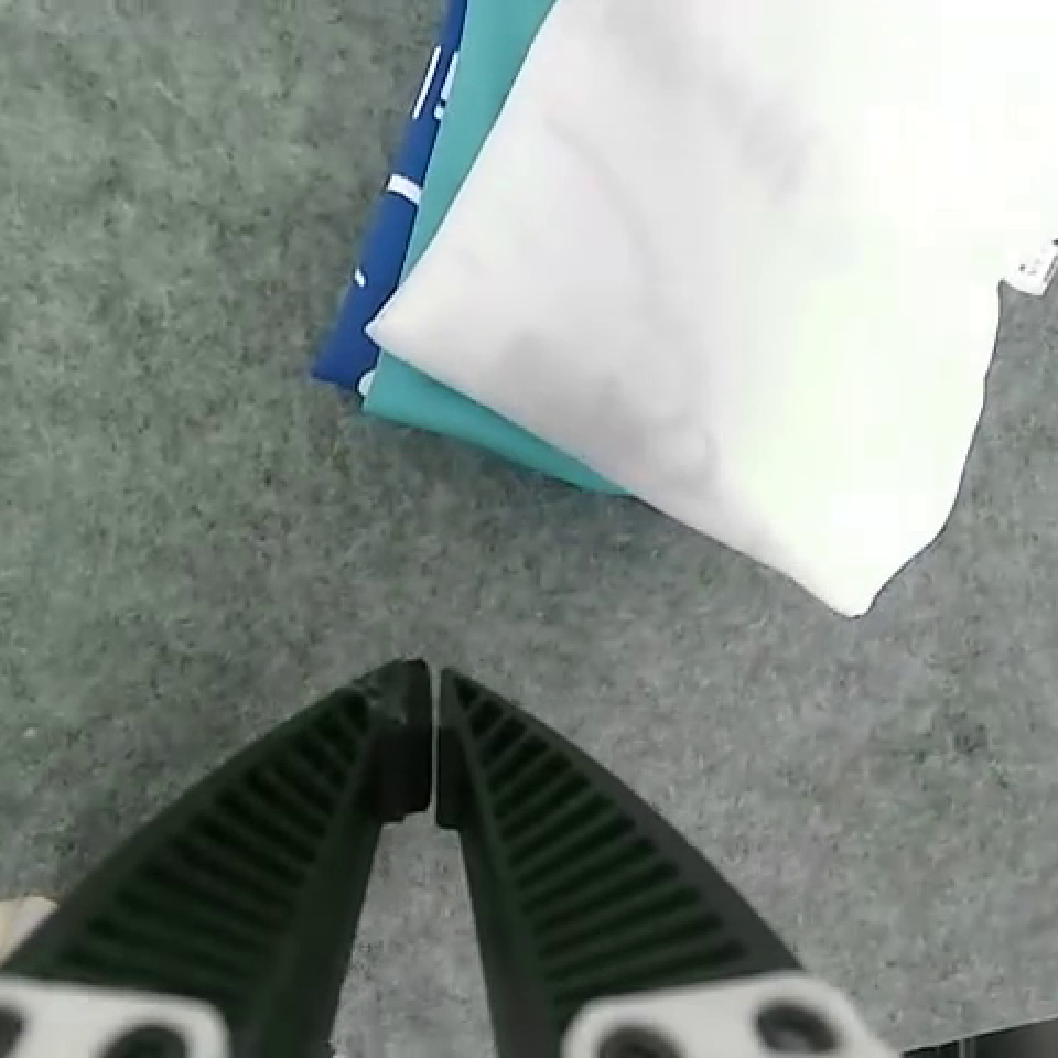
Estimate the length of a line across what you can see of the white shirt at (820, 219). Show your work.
Real size ≈ 13.0 cm
Endpoints: (529, 56), (996, 318)
Size in pixels = √((996 - 529)² + (318 - 56)²) = 535 px
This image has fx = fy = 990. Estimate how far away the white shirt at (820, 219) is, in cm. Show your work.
Distance from the camera = focal length · real size / size in pixels = 990 · 13.0 / 535 = 24.1 cm
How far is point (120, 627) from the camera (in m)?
0.257
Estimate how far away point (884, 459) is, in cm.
23.9
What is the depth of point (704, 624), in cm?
29.9
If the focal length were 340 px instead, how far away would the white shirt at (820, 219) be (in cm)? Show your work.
Distance from the camera = focal length · real size / size in pixels = 340 · 13.0 / 535 = 8.3 cm
